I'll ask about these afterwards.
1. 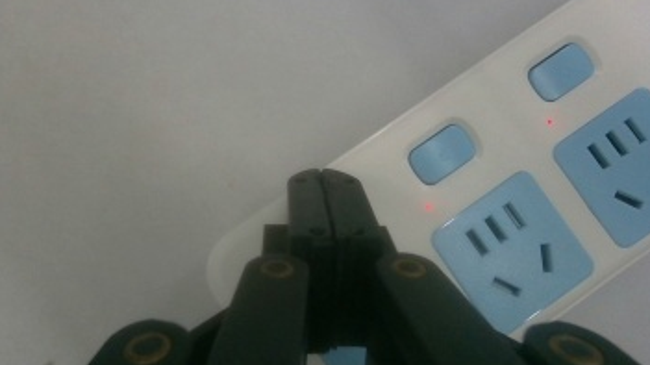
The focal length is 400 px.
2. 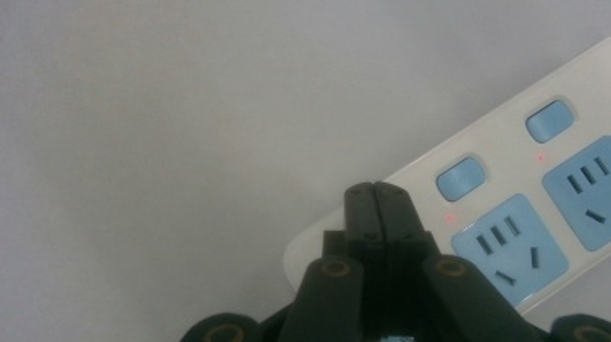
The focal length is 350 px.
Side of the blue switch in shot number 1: right.
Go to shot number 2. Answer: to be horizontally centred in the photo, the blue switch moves left.
